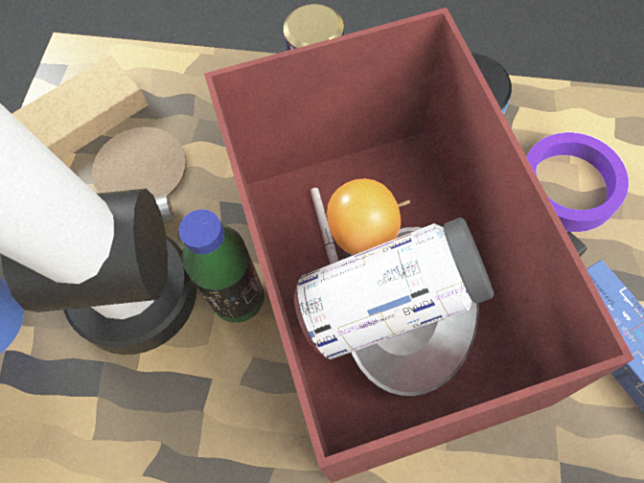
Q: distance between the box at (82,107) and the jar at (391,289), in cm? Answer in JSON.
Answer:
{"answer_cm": 41.5}
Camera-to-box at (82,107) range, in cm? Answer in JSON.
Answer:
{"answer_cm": 63.9}
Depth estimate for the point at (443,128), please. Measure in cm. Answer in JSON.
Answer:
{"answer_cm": 56.7}
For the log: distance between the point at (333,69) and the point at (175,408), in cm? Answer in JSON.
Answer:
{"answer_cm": 32.1}
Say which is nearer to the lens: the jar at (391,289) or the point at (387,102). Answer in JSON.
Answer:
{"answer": "jar at (391,289)"}
